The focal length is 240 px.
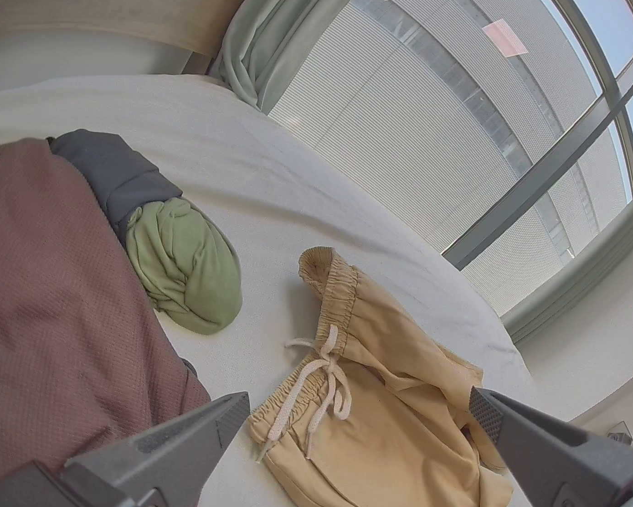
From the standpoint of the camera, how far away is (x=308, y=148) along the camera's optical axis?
94.5 centimetres

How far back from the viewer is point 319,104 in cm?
102.2

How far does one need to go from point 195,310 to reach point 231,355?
48 mm

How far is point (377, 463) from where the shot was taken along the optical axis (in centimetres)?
16.7

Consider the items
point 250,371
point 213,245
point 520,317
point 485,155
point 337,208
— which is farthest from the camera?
point 520,317

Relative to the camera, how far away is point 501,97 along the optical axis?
85.2 cm

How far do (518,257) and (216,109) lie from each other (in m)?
1.770

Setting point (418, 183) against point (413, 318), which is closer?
point (413, 318)

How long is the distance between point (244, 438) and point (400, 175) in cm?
124.9

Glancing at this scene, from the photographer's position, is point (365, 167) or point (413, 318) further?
point (365, 167)

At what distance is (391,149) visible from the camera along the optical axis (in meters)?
1.089

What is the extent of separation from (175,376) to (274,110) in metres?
1.207

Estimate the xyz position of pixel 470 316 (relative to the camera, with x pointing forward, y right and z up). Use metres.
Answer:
(0.701, 0.539, -0.216)

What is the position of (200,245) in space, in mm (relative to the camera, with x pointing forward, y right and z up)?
(202, -102, 8)

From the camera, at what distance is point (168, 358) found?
0.481 ft

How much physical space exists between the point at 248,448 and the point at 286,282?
186mm

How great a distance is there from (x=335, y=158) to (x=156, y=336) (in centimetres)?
116.2

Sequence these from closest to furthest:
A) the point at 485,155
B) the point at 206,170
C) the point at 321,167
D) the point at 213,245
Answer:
the point at 213,245, the point at 206,170, the point at 321,167, the point at 485,155

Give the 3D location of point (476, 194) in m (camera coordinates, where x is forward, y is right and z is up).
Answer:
(1.156, 0.909, 0.363)

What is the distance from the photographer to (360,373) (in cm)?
22.2

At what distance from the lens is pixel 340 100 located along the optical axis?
100.5 centimetres

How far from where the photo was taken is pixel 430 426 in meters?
0.194

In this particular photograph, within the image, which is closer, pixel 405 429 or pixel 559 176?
pixel 405 429
